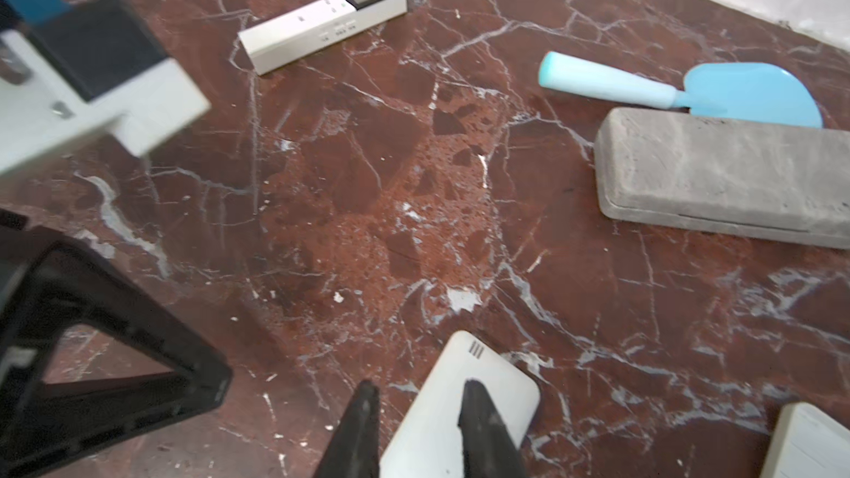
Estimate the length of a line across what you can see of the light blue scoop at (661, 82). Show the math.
Real span ≈ 20.3 cm
Endpoints: (539, 71), (811, 97)
Span in pixels = √((811 − 539)² + (97 − 71)²) = 273 px
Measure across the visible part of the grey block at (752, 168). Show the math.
Real span ≈ 7.1 cm
Endpoints: (745, 235), (758, 123)
Span in pixels = √((758 − 745)² + (235 − 123)²) = 113 px
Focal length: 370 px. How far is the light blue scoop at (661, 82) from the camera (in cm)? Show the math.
Depth = focal length × real span ÷ span in pixels = 370 × 20.3 ÷ 273 = 27.5 cm
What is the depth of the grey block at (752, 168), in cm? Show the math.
Depth = focal length × real span ÷ span in pixels = 370 × 7.1 ÷ 113 = 23.2 cm
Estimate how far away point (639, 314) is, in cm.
22.5
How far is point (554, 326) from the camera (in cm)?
22.3
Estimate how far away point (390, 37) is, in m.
0.350
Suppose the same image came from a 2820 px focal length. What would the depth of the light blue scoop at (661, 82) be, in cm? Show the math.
Depth = focal length × real span ÷ span in pixels = 2820 × 20.3 ÷ 273 = 209.7 cm
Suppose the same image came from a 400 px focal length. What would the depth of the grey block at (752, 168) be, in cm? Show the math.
Depth = focal length × real span ÷ span in pixels = 400 × 7.1 ÷ 113 = 25.1 cm
